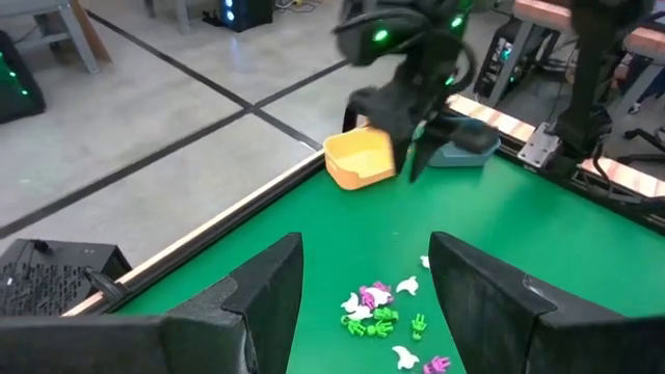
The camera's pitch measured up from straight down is 45 degrees.
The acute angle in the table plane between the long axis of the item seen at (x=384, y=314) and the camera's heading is 87 degrees.
